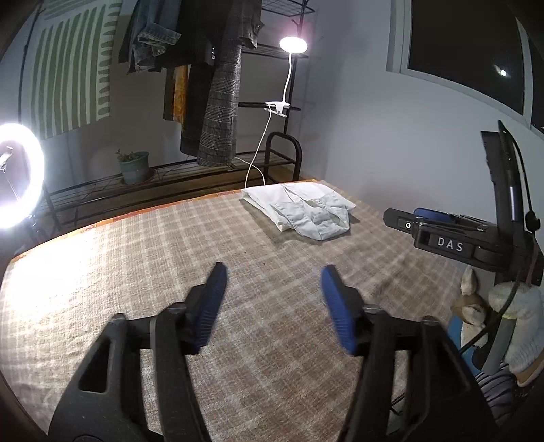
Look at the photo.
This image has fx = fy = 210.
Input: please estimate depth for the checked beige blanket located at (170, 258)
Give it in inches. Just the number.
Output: 12.1
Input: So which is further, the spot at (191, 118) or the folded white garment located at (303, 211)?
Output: spot at (191, 118)
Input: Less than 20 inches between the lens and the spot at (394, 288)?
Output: Yep.
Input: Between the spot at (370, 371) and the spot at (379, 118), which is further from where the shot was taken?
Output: spot at (379, 118)
